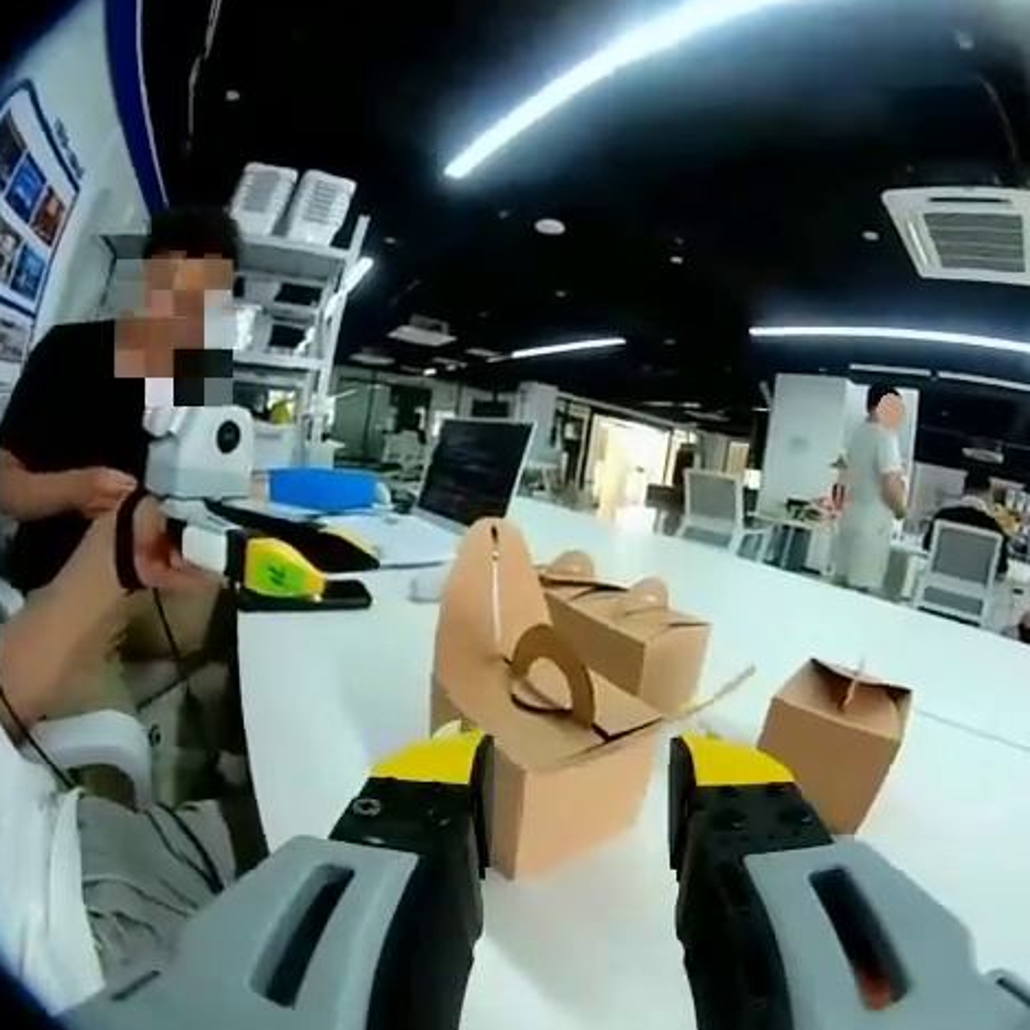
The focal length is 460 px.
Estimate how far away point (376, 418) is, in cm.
547.2
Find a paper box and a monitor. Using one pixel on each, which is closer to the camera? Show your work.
Paper box: pixel (833, 725), depth ≈ 23.5 cm
Monitor: pixel (477, 462), depth ≈ 90.6 cm
Depths: 23.5 < 90.6
Closer: paper box
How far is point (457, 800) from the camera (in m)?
0.074
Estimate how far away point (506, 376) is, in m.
5.614
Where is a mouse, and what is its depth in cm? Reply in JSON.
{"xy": [429, 585], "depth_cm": 58.2}
